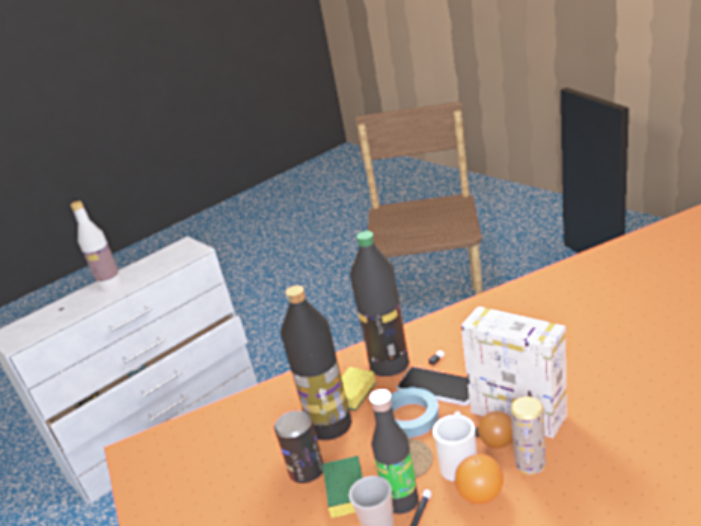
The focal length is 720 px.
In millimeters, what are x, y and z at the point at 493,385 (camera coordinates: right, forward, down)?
(258, 1274, 221)

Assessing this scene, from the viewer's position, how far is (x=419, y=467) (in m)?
1.245

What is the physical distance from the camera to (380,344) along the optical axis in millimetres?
1448

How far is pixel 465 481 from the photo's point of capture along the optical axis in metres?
1.125

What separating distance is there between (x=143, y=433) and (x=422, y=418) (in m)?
0.576

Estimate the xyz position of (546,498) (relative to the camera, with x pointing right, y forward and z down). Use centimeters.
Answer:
(32.0, 113.8, 38.5)

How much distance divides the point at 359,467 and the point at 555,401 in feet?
1.182

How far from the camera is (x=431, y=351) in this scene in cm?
153.5

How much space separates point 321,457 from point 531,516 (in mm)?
381

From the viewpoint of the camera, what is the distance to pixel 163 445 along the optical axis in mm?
1434

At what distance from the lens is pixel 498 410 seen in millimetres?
1254

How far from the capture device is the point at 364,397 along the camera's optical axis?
1.438 metres

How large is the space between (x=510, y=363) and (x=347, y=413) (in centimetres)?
33.2

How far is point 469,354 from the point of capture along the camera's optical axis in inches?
50.12

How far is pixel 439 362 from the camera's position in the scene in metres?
1.499

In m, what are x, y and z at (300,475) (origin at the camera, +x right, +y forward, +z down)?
(-0.087, 1.255, 0.374)
